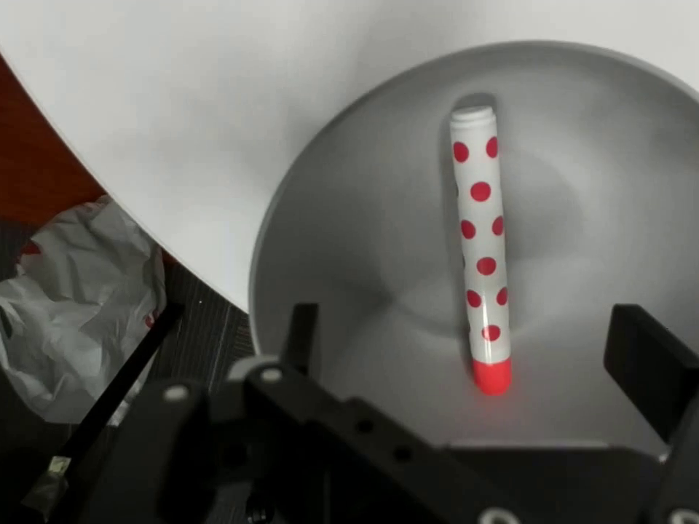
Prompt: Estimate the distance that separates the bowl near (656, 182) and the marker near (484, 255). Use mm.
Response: 69mm

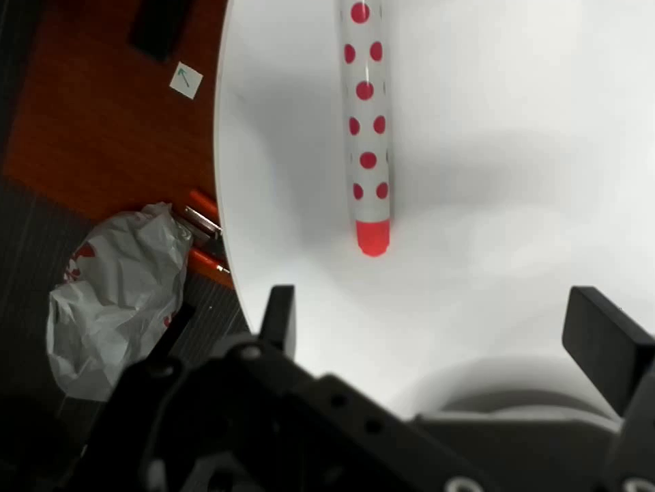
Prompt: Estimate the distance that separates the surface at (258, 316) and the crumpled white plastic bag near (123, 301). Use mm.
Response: 700mm

